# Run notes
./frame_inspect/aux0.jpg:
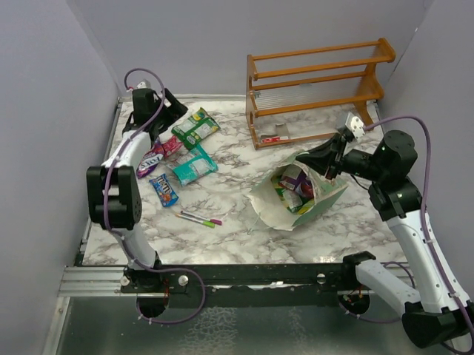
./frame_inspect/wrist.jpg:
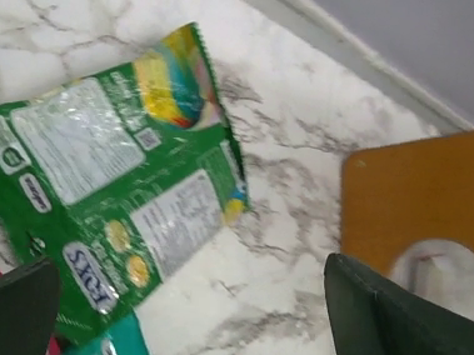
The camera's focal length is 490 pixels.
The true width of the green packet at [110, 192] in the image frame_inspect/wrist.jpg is 0.155 m.
